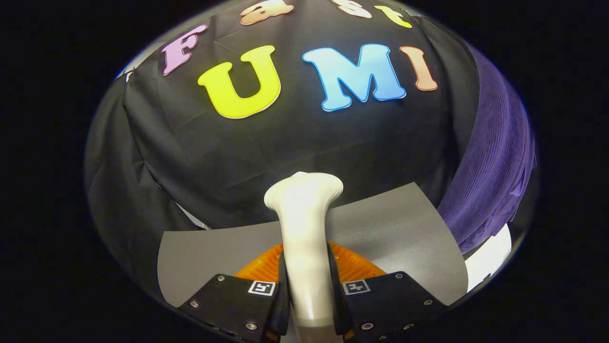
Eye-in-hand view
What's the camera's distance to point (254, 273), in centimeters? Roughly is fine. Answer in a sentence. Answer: Point (254, 273) lies at roughly 8 centimeters from the camera.
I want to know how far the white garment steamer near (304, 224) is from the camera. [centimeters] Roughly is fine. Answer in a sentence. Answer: The camera is separated from the white garment steamer near (304, 224) by 13 centimeters.
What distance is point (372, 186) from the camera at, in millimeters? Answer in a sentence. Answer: Point (372, 186) has a depth from the camera of 730 millimeters.
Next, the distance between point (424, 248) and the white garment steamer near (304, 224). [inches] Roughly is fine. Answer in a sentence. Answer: The actual distance between point (424, 248) and the white garment steamer near (304, 224) is close to 5 inches.
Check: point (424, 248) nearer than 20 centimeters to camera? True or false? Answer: True
